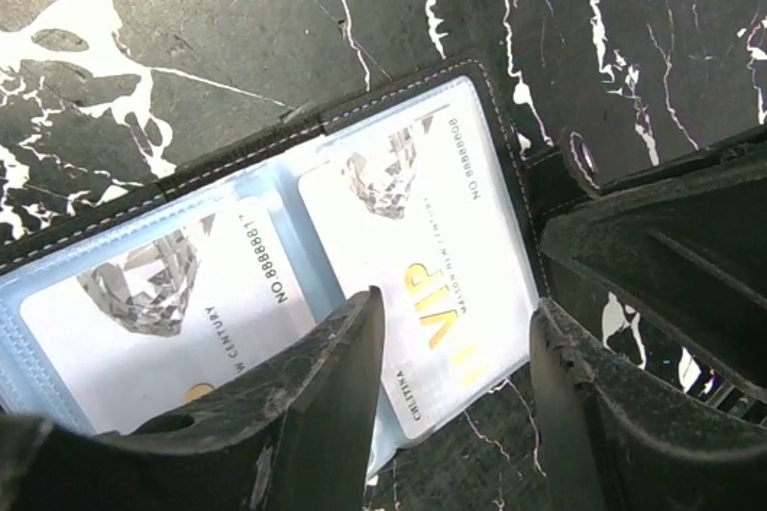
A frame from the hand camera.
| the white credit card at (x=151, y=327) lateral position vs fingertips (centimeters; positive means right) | -6.8 |
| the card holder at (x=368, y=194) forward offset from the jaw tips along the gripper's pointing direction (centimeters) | 3.3 |
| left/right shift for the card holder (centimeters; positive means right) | -2.2 |
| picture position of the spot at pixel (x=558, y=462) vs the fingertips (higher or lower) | lower |
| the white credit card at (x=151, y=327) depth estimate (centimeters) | 14.1 |
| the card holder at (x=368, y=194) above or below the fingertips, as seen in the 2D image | above |
